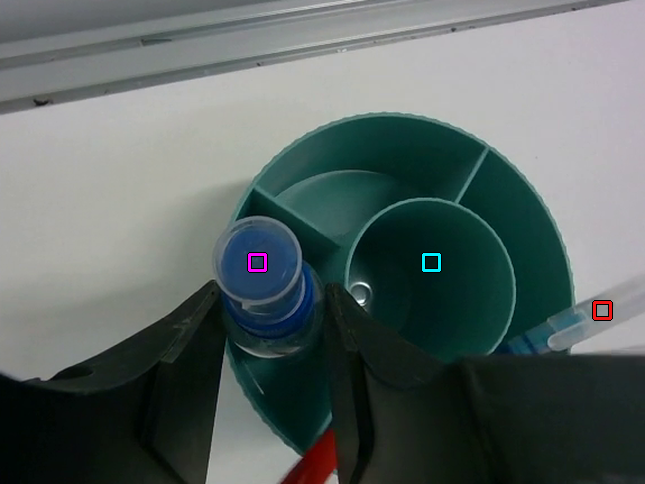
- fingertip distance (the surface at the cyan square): 3.2 in
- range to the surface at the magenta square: 4.2 in
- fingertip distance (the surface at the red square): 4.6 in
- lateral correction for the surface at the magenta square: 0.1 in to the left
